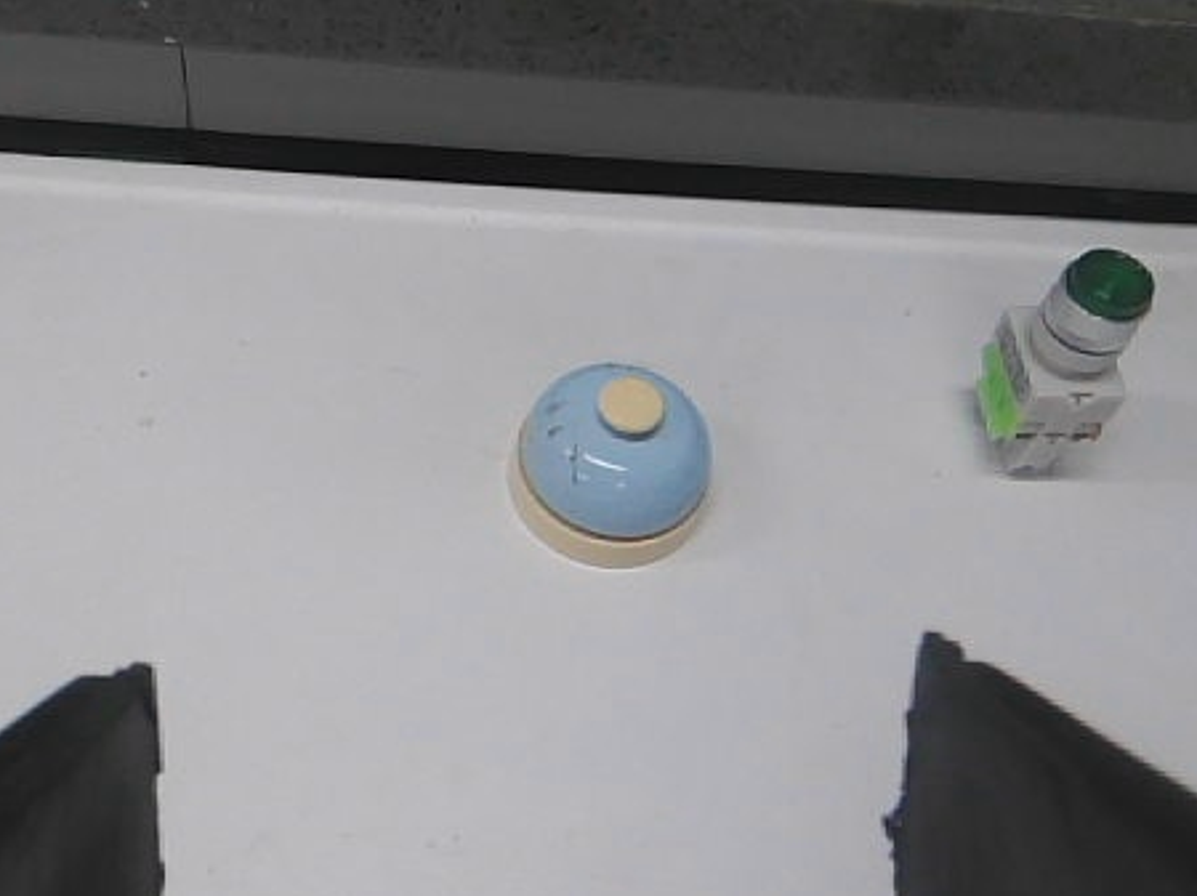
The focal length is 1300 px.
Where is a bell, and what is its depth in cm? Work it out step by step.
Position in the image: (610, 463)
Edges: (579, 560), (643, 369)
Apparent size = √((643 − 579)² + (560 − 369)²) = 201 px
Physical size ≈ 6.1 cm
Depth = focal length × physical size ÷ apparent size = 1300 × 6.1 ÷ 201 = 39.5 cm
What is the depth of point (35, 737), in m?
0.098
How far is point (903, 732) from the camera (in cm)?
37.9
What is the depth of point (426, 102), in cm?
46.7
